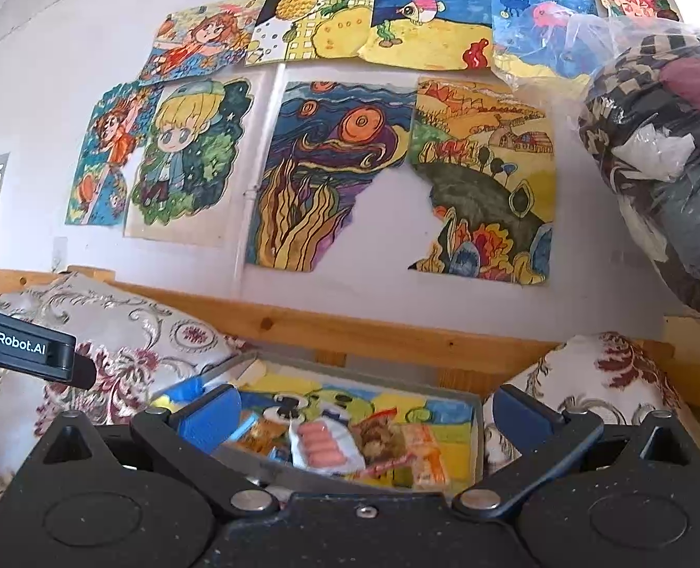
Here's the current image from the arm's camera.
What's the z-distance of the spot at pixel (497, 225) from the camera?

approximately 62.2 centimetres

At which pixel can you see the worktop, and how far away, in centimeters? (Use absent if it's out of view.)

absent

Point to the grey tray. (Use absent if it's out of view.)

(480, 435)

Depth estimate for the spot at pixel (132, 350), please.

approximately 45.6 centimetres

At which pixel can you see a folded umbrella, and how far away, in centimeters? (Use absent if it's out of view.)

absent

